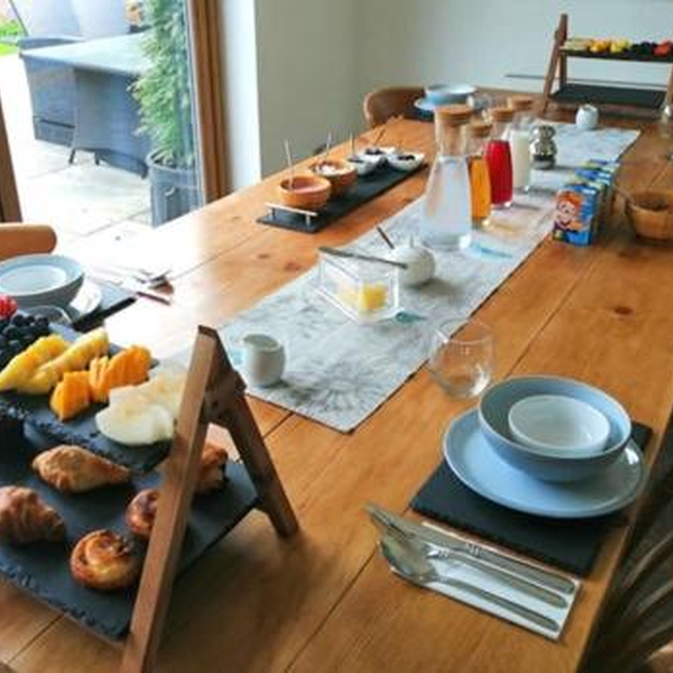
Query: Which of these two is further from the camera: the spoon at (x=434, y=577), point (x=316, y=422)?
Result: point (x=316, y=422)
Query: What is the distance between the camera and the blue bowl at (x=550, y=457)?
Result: around 1.51 m
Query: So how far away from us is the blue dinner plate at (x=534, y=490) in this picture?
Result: around 1.55 m
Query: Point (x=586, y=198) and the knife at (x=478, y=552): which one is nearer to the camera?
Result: the knife at (x=478, y=552)
